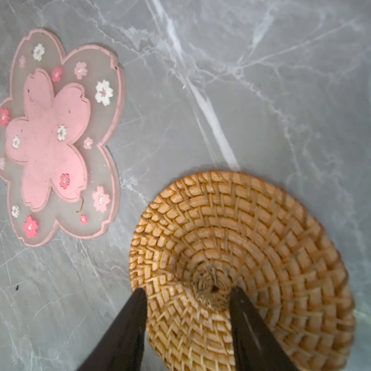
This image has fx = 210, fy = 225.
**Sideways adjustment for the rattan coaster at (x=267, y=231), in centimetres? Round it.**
3 centimetres to the right.

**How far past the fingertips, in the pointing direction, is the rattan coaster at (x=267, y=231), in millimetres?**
11 millimetres.

